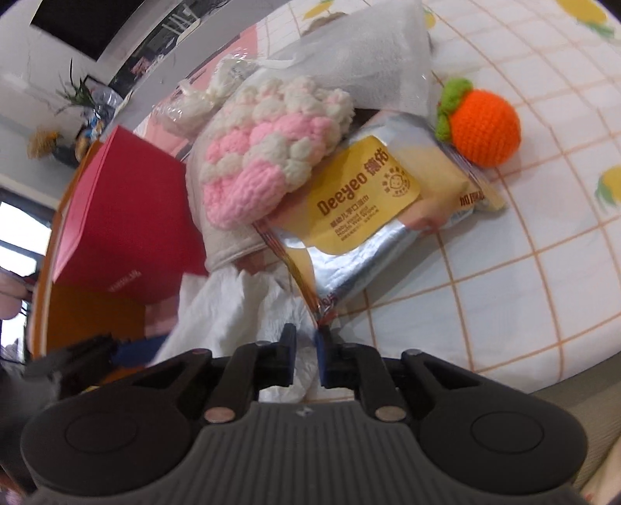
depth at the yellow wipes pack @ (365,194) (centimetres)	14.6
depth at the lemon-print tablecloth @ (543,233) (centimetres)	11.2
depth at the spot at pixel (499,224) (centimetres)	12.8
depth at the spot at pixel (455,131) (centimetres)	12.9
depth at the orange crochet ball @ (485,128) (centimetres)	11.4
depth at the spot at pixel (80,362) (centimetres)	15.5
